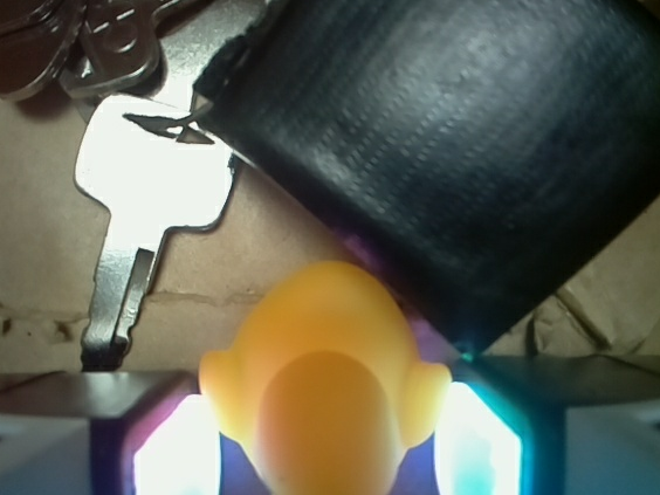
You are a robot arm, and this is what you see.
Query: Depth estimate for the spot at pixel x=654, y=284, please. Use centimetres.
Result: 6.6 cm
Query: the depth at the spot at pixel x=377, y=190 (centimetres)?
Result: 4.4 cm
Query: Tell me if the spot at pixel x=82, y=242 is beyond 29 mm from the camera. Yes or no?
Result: yes
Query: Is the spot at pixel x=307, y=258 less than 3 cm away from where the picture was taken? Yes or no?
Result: no
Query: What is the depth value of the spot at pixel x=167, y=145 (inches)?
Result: 2.6 in
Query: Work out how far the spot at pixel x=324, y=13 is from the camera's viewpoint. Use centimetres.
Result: 4.4 cm
